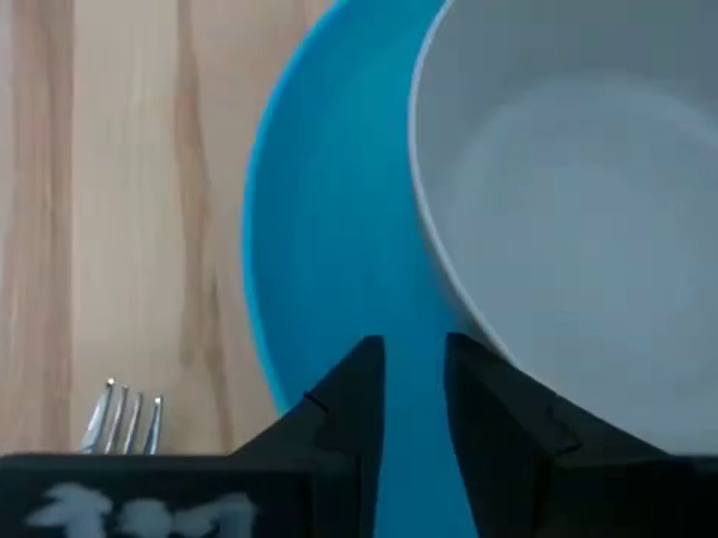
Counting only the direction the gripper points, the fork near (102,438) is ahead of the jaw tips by 1.4cm.
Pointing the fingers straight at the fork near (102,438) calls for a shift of 8.5cm to the left and 3.6cm down.
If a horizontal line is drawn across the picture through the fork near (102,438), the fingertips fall above it.
